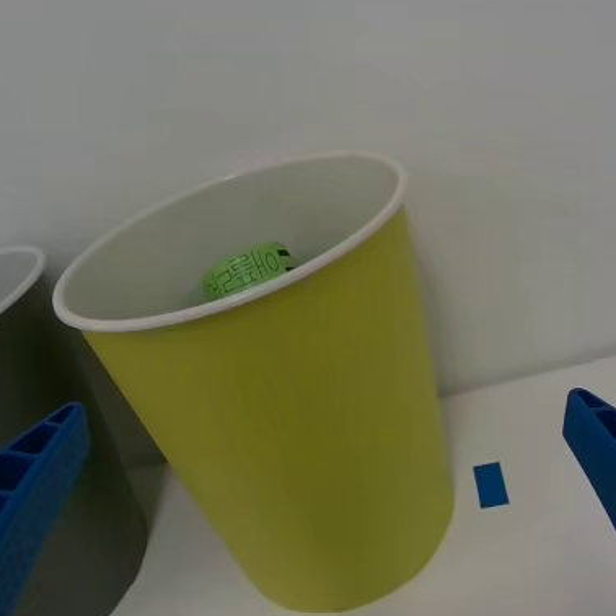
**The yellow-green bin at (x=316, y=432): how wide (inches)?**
Approximately 6.5 inches.

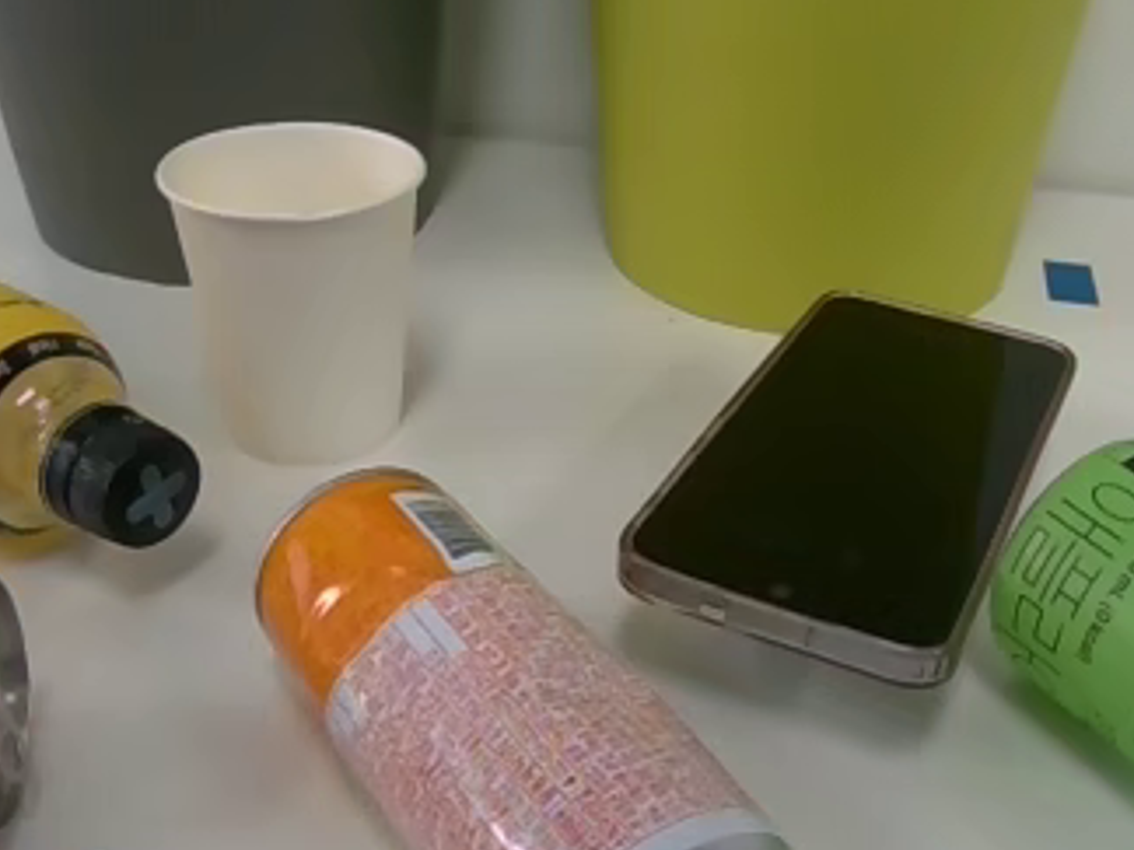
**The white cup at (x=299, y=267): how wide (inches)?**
Approximately 2.3 inches.

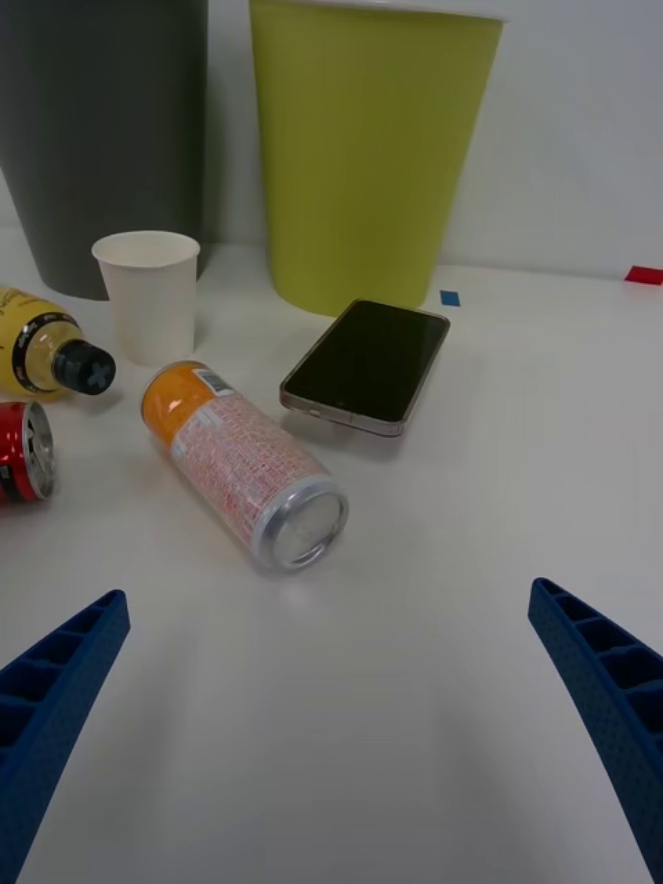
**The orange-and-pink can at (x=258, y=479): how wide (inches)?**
Approximately 2.0 inches.

